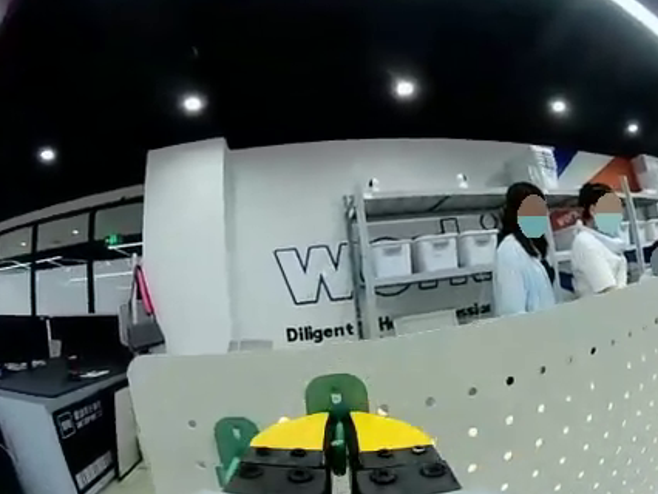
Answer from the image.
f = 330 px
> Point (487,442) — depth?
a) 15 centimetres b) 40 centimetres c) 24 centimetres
a)
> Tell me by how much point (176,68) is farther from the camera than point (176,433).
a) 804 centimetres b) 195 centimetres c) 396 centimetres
b)
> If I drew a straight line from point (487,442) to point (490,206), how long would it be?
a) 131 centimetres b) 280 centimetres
b)
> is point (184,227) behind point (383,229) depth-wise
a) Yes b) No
b)
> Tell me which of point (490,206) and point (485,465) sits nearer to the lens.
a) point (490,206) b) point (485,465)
b)
